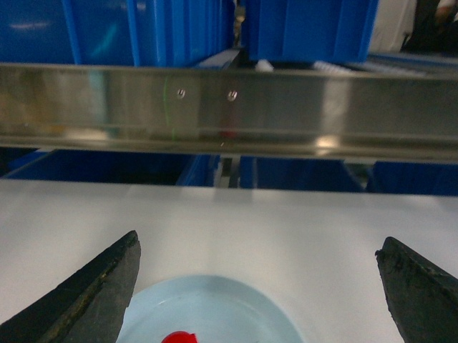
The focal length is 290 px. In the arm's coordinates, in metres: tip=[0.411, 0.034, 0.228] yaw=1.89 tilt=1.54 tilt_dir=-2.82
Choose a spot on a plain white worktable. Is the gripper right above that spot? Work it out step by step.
Plain white worktable: at (303, 246)
Spot straight below the gripper: below the picture
Offset right in the picture ≈ 0.073 m
Offset up in the picture ≈ 0.171 m
Picture right, in the arm's axes = (cos(yaw), sin(yaw)) = (cos(1.89), sin(1.89)) = (-0.314, 0.949)
Picture up, in the arm's axes = (-sin(yaw), cos(yaw)) = (-0.949, -0.314)
Move = offset right × picture right + offset up × picture up = 0.073 × (-0.314, 0.949) + 0.171 × (-0.949, -0.314) = (-0.185, 0.016) m
Target = tip + move = (0.411, 0.034) + (-0.185, 0.016) = (0.226, 0.050) m
Length of the move = √((-0.185)² + 0.016²) = 0.186 m
Lined up (within 0.02 m)? 0.186 ≥ 0.02, so no
